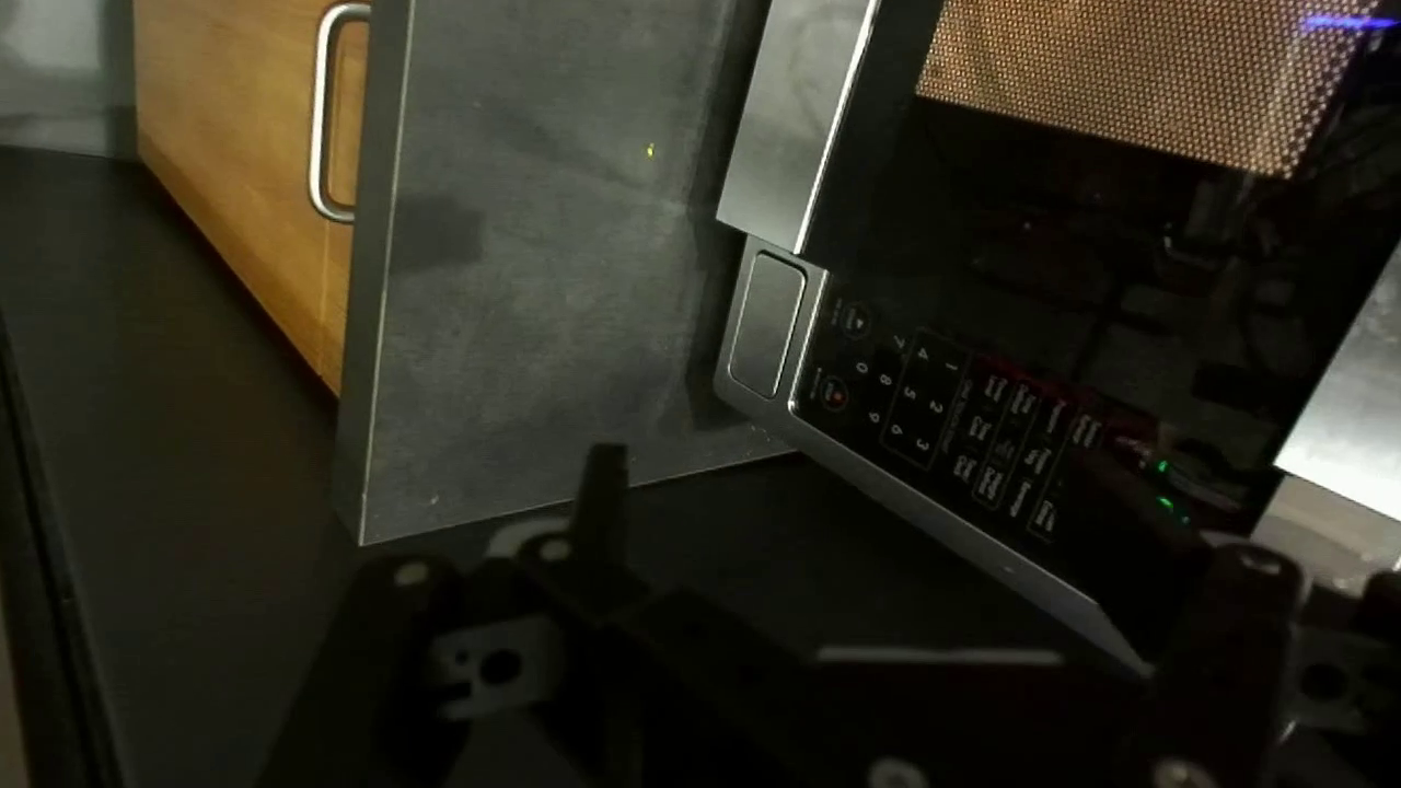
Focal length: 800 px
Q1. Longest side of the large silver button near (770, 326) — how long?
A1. 7 centimetres.

